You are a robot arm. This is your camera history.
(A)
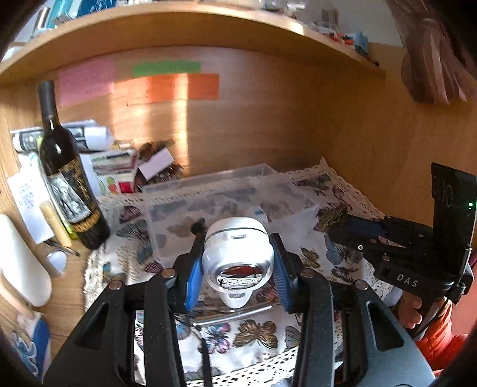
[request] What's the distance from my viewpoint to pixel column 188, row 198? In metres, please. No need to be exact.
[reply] 0.38
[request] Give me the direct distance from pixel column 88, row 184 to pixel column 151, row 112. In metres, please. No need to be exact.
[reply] 0.21
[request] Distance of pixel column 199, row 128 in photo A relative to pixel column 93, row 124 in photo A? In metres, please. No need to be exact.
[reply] 0.25
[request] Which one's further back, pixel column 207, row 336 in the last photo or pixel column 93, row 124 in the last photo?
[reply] pixel column 93, row 124 in the last photo
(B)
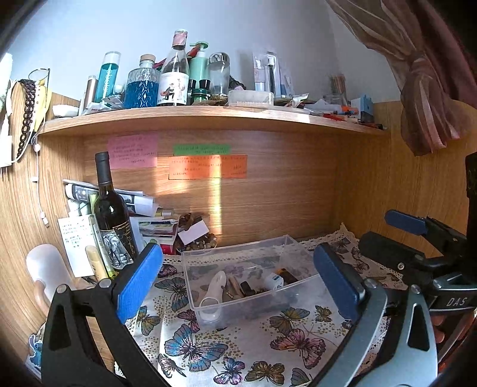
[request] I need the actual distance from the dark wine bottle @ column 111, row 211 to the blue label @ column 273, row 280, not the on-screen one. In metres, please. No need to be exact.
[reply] 0.32
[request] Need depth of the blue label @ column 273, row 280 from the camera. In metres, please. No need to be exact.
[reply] 0.32
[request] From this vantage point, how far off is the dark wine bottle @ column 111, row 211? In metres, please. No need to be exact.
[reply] 0.26
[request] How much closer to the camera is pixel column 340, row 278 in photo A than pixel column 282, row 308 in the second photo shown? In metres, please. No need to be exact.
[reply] 0.04
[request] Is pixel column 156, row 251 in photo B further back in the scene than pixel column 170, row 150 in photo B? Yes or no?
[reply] no
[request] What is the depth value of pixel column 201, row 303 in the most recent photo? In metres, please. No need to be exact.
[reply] 0.26
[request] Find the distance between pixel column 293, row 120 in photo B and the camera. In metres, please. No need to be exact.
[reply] 0.26
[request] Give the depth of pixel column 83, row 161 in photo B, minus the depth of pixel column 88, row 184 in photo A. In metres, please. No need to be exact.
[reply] 0.14
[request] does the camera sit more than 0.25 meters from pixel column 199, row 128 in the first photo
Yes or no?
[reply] yes
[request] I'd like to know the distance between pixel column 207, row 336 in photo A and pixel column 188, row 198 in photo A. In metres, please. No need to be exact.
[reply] 0.28
